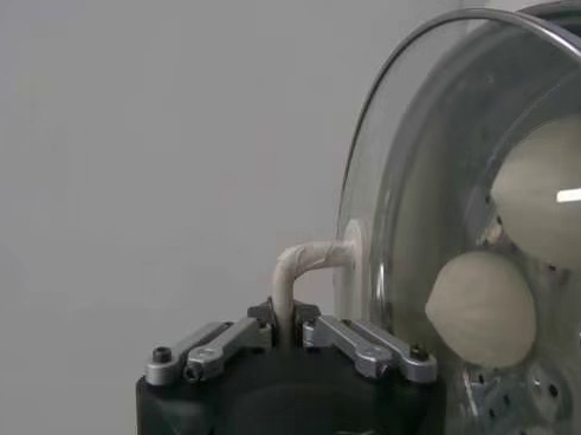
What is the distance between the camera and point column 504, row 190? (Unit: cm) Somewhere near 20.1 centimetres.
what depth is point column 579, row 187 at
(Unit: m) It's 0.181 metres away.
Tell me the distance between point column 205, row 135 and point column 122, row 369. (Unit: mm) Around 317 millimetres, point to point.
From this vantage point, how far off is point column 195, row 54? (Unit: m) Its depth is about 0.505 metres.
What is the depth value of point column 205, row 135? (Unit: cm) I'd estimate 50.3 centimetres.
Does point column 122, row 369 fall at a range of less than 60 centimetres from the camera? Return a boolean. true
